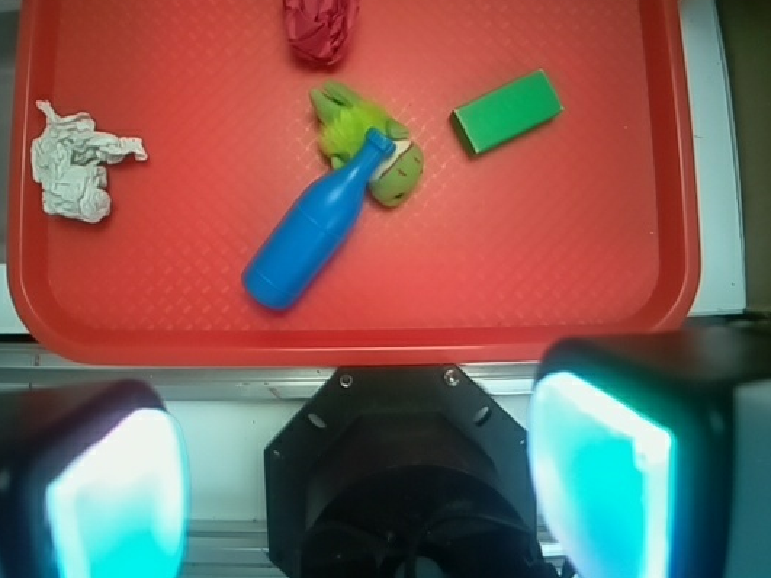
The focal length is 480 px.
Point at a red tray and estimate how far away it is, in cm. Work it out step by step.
Location: (52, 307)
Opposite edges: (13, 126), (688, 126)
Apparent span = 688 − 13 = 675 px
Actual span ≈ 40.1 cm
Distance from the camera = focal length × actual span ÷ apparent span = 480 × 40.1 ÷ 675 = 28.5 cm
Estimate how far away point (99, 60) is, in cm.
28.3
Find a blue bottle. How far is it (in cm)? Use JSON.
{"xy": [311, 235], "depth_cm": 24.7}
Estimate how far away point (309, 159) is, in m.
0.284
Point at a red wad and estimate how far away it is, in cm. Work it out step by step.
Location: (320, 16)
Opposite edges: (283, 16), (353, 24)
Apparent span = √((353 − 283)² + (24 − 16)²) = 70 px
Actual span ≈ 3.8 cm
Distance from the camera = focal length × actual span ÷ apparent span = 480 × 3.8 ÷ 70 = 26.1 cm
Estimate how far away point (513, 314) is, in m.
0.284
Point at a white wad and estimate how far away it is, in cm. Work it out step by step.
Location: (73, 163)
Opposite edges: (65, 216), (94, 122)
Apparent span = √((94 − 65)² + (216 − 122)²) = 98 px
Actual span ≈ 5.6 cm
Distance from the camera = focal length × actual span ÷ apparent span = 480 × 5.6 ÷ 98 = 27.4 cm
